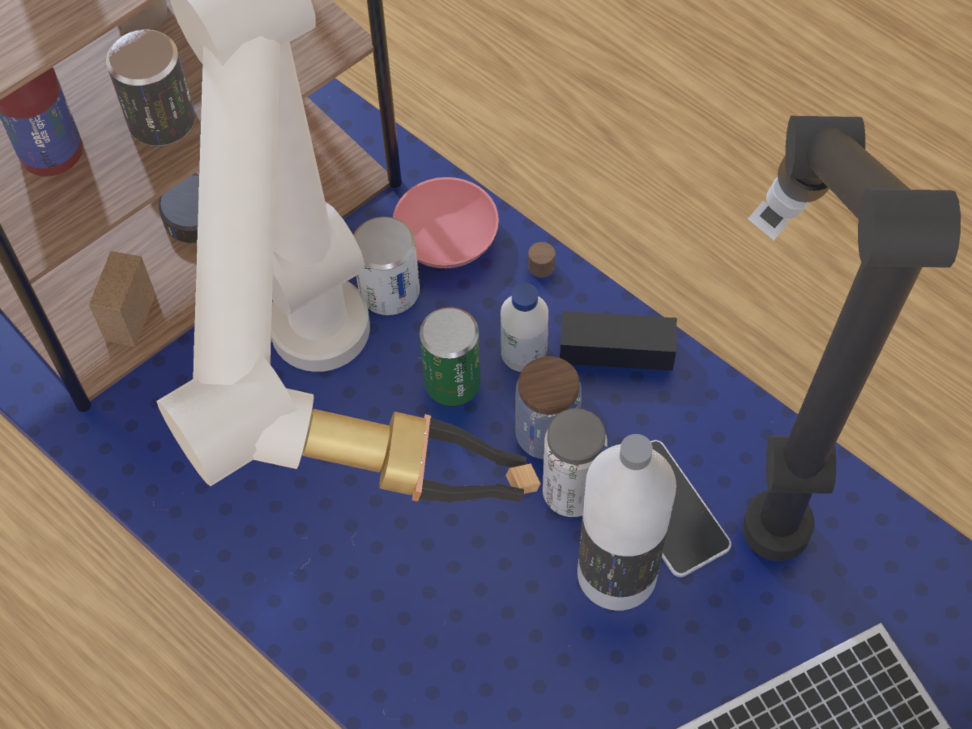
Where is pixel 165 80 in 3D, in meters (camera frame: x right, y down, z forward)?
(-0.329, -0.292, 1.613)

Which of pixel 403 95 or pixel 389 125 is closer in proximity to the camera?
pixel 389 125

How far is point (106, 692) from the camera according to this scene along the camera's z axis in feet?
8.671

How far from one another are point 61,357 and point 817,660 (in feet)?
2.902

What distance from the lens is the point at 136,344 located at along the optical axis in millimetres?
1875

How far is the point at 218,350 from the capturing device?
1401mm

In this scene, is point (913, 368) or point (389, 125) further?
point (913, 368)

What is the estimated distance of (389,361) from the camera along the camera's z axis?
1.868m

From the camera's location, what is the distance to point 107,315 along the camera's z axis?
1.818m

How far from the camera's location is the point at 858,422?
112.97 inches

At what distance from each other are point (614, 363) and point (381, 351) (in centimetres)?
27.7

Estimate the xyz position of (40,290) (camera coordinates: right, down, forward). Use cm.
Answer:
(-54.3, -9.0, 191.5)

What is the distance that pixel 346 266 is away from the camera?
1.733 m

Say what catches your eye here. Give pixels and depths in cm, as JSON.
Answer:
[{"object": "bottle", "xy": [523, 327], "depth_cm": 177.5}]

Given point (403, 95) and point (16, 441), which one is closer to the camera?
point (16, 441)

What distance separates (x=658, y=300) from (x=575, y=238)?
210mm

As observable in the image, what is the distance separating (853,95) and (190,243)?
176.1 centimetres

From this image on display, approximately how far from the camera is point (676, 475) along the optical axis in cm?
178.1
